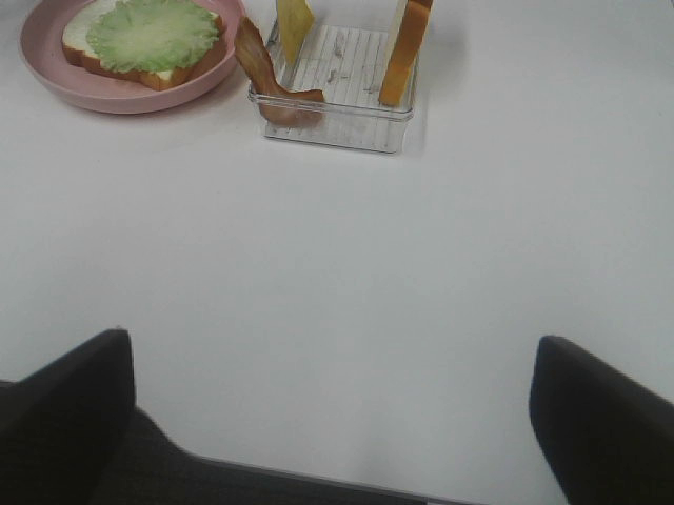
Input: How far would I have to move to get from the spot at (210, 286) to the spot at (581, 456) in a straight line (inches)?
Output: My estimate is 11.9 inches.
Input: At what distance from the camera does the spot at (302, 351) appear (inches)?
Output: Somewhere near 13.6 inches.
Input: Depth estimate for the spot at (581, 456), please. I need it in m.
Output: It's about 0.101 metres away.
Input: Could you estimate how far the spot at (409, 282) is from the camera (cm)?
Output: Estimated at 37.6 centimetres.
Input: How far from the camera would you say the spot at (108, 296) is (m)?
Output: Roughly 0.365 metres from the viewpoint.
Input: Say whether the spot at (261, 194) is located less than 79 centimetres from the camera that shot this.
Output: Yes.
